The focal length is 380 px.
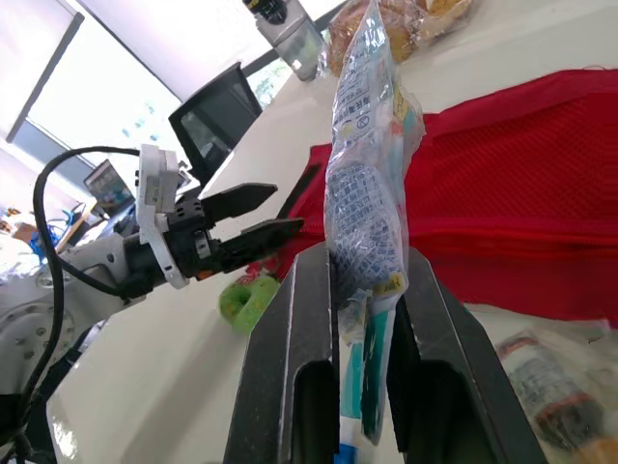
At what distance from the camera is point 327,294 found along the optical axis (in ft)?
0.22

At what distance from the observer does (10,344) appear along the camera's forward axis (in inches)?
10.42

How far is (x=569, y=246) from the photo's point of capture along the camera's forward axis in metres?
0.20

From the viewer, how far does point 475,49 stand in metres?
0.40

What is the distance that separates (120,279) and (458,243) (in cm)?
27.0

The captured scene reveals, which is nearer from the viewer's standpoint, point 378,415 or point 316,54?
point 378,415

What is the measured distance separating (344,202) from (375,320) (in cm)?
2.6

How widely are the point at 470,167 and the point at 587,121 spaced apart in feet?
0.24

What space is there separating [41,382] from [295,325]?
0.31 m

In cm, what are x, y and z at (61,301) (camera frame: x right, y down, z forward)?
(-18.5, 5.1, 27.5)

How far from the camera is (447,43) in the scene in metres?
0.45

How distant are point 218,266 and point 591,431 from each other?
0.855 feet

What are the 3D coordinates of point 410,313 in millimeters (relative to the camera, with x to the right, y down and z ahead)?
(17, 14, 64)

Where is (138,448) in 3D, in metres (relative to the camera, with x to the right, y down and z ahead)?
(-0.164, 0.205, 0.353)

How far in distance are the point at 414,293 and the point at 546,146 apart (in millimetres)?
235

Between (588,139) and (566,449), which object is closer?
(566,449)

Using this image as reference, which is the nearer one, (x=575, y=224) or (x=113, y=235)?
(x=575, y=224)

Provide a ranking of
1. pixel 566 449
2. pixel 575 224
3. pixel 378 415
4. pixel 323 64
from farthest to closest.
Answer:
pixel 323 64
pixel 575 224
pixel 566 449
pixel 378 415

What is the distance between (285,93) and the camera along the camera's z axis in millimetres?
763

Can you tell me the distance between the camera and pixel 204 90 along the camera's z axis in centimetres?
106.7

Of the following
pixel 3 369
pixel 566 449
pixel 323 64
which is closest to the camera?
pixel 566 449

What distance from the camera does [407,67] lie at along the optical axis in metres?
0.48

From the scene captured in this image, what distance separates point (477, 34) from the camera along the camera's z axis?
419 mm
